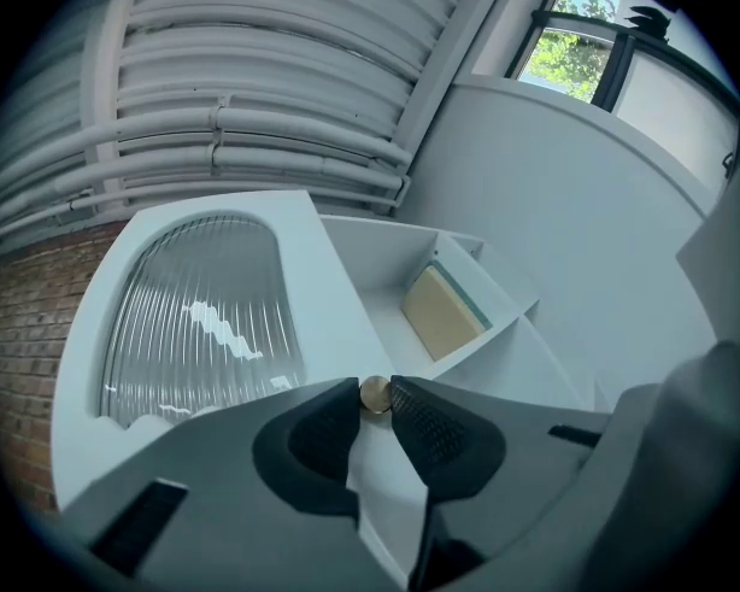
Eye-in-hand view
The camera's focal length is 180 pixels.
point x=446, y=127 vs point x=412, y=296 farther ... Point x=446, y=127
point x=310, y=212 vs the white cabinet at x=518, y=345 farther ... The white cabinet at x=518, y=345
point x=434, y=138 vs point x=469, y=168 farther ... Point x=434, y=138
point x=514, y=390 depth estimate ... 37.3 centimetres
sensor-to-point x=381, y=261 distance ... 53.0 centimetres
